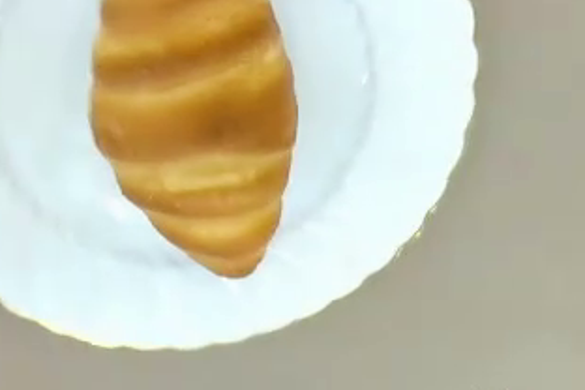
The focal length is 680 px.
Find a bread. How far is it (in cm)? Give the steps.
Pixel: (194, 100)
Edge pixels: (95, 74), (291, 85)
Size in the image = √((291 − 95)² + (85 − 74)²) = 196 px
Actual size ≈ 6.4 cm
Depth = focal length × actual size / size in the image = 680 × 6.4 / 196 = 22.2 cm
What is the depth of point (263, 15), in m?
0.206
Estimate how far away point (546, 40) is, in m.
0.254
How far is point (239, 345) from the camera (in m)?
0.327
